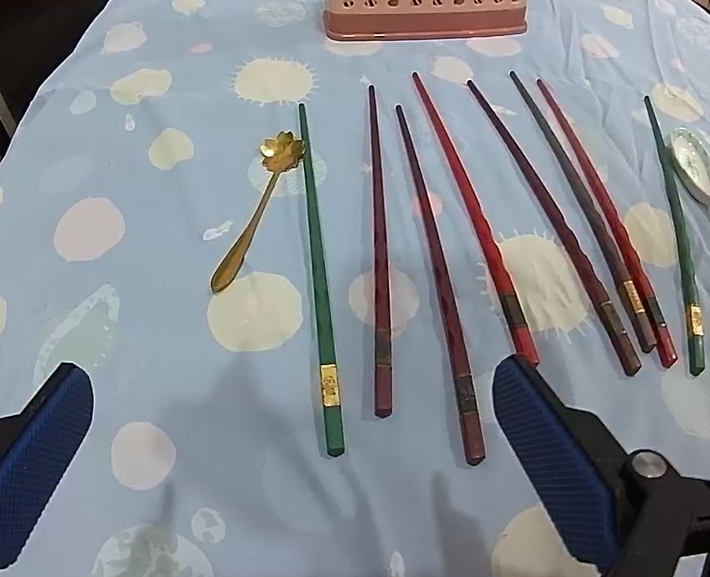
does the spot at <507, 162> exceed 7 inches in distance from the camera yes
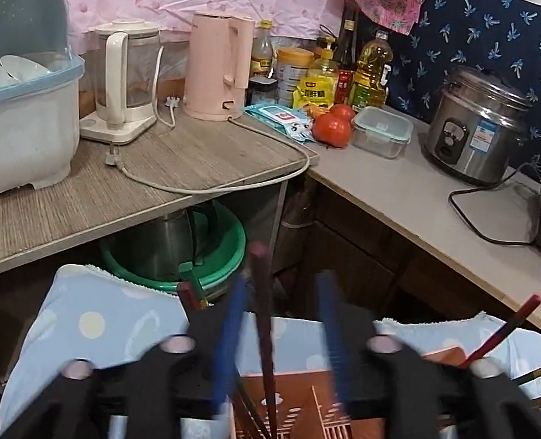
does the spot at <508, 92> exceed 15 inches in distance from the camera yes
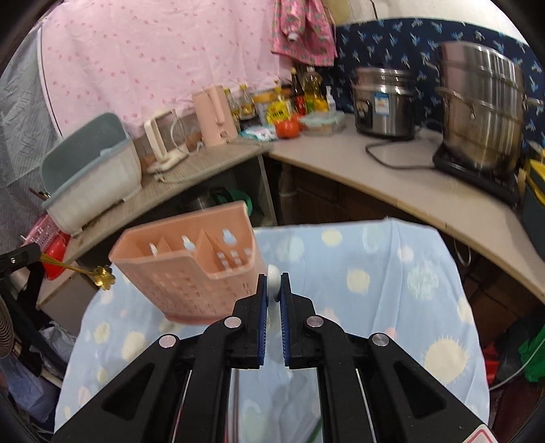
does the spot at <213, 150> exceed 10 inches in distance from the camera yes
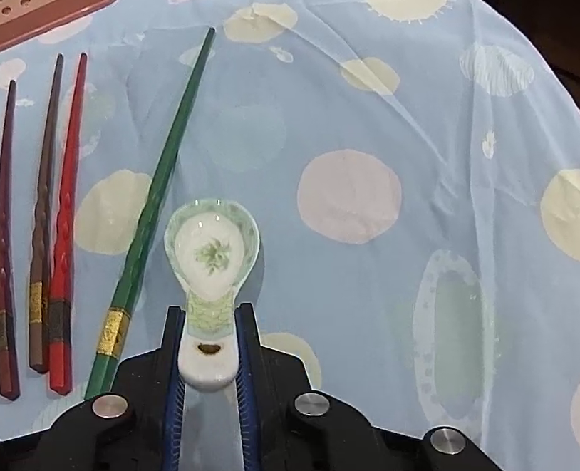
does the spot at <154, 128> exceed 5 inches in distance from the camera yes
